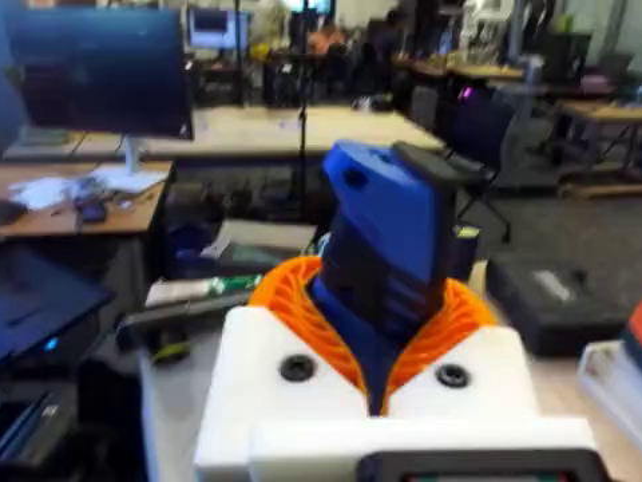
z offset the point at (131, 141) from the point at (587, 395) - 0.9 m
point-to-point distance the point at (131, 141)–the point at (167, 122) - 0.2 m
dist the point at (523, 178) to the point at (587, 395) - 3.6 m
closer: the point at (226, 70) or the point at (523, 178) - the point at (226, 70)
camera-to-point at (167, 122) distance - 1.4 m
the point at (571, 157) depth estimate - 4.2 m
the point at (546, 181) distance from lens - 3.9 m
